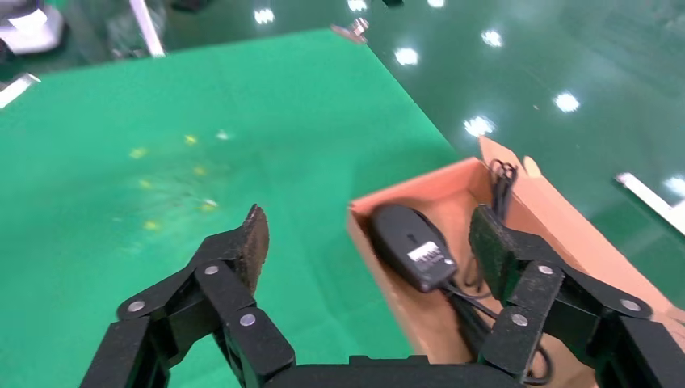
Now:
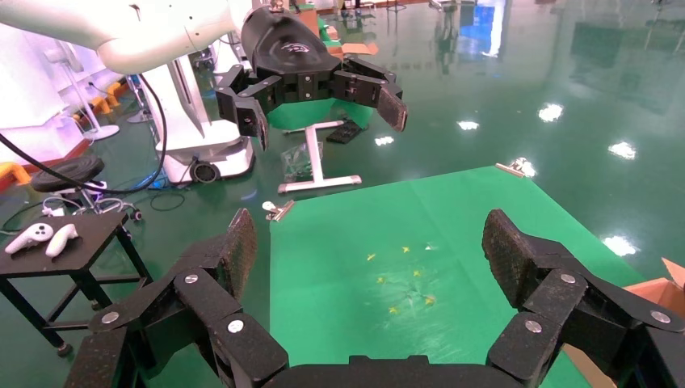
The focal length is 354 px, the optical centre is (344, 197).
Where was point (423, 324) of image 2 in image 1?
[192, 240]
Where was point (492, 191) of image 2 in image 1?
[320, 61]
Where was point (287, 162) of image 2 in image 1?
[113, 34]
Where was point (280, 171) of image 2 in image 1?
[106, 47]
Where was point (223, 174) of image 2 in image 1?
[16, 51]
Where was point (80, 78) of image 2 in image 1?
out of view
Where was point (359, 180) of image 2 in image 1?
hidden
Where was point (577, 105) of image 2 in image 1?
out of view
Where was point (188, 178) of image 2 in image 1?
out of view
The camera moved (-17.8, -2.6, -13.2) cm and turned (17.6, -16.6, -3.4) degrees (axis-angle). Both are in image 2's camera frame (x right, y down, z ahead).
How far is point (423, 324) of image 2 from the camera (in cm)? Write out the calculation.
Match in image 1: (192, 240)
Lens distortion: small
With the camera's turn undone = (192, 240) rotated by (-17.6, 16.6, 3.4) degrees = (291, 344)
Shift in x = 291 − 423 = -132 px
Pixels from centre = 291 − 344 = -53 px
Depth = (focal length × move right − pixels from centre × move ahead) ÷ shift = (354 × (-17.8) − (-53) × (-13.2)) ÷ (-132) = (-6301.2 − 699.6) ÷ (-132) = -7000.8 ÷ (-132) = 53.0 cm
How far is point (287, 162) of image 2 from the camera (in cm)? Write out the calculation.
Match in image 1: (113, 34)
Lens distortion: small
With the camera's turn undone = (113, 34) rotated by (-17.6, 16.6, 3.4) degrees = (256, 157)
Shift in x = 256 − 287 = -31 px
Pixels from centre = 256 − 344 = -88 px
Depth = (focal length × move right − pixels from centre × move ahead) ÷ shift = (354 × (-17.8) − (-88) × (-13.2)) ÷ (-31) = (-6301.2 − 1161.6) ÷ (-31) = -7462.8 ÷ (-31) = 240.7 cm
